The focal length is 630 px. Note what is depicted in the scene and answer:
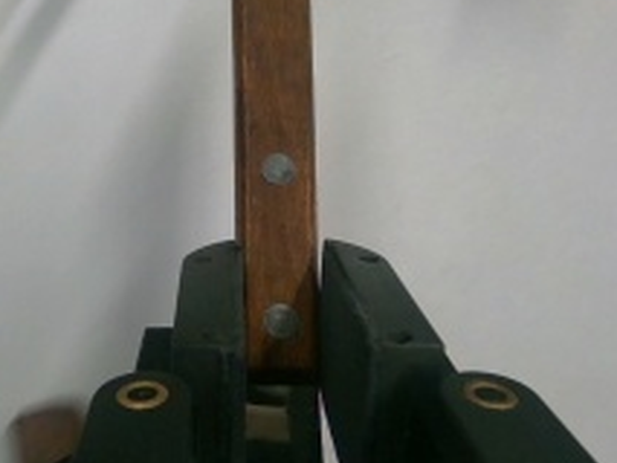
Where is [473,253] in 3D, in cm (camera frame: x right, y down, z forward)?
(4.6, 0.6, 18.5)

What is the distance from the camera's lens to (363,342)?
0.079 metres

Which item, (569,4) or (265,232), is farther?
(569,4)

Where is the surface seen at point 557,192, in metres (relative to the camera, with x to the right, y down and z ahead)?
(0.073, -0.011, 0.198)

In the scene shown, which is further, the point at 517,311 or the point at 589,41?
the point at 589,41

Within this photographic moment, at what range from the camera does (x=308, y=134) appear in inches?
4.02

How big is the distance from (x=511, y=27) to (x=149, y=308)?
6.00 inches

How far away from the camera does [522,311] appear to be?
0.180 meters

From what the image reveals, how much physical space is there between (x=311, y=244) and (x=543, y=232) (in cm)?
11.4

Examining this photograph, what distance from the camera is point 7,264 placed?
16.1 centimetres

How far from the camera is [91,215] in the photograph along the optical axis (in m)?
0.171

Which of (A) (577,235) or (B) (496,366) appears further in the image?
(A) (577,235)

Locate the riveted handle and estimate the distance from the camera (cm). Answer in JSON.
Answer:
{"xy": [276, 94], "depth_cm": 10.4}

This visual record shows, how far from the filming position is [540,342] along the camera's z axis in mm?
177

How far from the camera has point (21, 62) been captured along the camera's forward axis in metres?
0.188

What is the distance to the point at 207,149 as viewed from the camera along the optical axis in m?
0.185

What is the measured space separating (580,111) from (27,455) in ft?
0.624

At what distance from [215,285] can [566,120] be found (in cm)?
15.8
